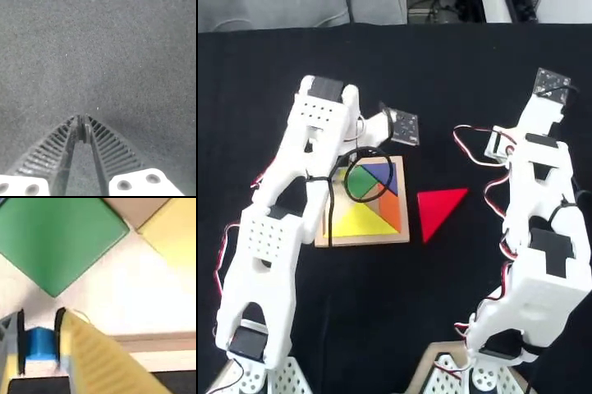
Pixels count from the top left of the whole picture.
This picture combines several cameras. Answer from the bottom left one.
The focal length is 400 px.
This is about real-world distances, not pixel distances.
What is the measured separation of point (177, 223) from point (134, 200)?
0.67 inches

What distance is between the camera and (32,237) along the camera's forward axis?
0.127m

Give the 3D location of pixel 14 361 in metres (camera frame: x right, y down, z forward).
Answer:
(-0.024, 0.019, 0.115)

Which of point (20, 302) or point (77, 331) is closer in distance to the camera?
point (77, 331)

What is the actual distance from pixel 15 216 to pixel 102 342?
47 millimetres

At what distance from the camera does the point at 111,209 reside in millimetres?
128

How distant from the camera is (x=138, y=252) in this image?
14.3 cm

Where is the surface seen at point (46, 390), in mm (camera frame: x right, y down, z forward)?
(-21, 39, 167)

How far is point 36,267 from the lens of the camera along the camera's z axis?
0.133 metres

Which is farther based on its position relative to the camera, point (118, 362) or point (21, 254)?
point (21, 254)

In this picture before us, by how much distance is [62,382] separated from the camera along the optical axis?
0.166m

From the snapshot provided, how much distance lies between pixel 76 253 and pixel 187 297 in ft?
0.157

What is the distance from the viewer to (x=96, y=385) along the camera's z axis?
3.92 inches

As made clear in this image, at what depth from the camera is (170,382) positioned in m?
0.174

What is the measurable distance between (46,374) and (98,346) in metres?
0.051

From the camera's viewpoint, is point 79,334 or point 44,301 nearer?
point 79,334

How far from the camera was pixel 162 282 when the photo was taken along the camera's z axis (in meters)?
0.150
